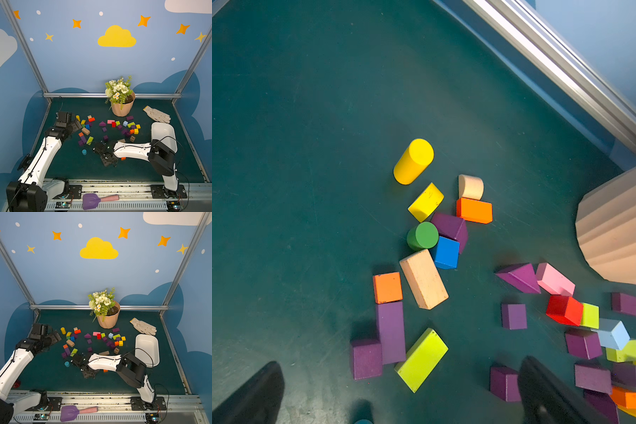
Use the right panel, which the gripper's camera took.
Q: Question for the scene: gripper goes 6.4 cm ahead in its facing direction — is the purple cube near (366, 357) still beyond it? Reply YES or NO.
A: YES
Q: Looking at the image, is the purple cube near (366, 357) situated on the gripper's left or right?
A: Should be left.
